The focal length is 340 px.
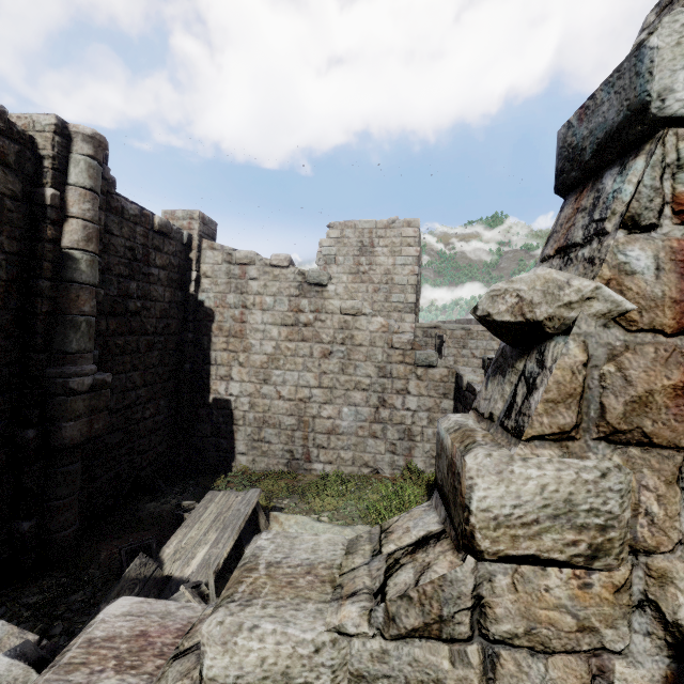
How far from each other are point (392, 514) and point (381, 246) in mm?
11387

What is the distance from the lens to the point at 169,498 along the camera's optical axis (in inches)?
364

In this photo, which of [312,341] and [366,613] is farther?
[312,341]

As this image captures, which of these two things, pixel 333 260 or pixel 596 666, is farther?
pixel 333 260

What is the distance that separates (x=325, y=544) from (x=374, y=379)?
28.3 feet

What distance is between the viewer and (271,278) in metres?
11.1

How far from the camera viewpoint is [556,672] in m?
1.52

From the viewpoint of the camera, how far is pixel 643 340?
149cm

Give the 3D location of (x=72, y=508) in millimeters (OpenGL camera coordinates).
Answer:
(-5261, -3240, -6668)

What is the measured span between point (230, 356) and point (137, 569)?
659cm

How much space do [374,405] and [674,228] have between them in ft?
31.5

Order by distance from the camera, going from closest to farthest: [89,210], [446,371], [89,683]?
1. [89,683]
2. [89,210]
3. [446,371]

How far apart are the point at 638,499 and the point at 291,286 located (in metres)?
10.3

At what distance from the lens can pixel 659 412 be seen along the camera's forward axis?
4.89 feet

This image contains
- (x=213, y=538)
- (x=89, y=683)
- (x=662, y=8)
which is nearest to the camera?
(x=89, y=683)

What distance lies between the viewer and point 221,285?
11.3 m

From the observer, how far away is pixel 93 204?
6762 mm

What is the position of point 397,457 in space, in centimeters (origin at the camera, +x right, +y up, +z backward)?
(172, -363, -1070)

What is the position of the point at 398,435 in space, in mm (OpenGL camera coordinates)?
(1756, -2927, -10703)

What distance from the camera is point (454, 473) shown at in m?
1.75

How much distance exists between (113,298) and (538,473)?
30.6 feet

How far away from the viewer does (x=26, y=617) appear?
16.6 feet
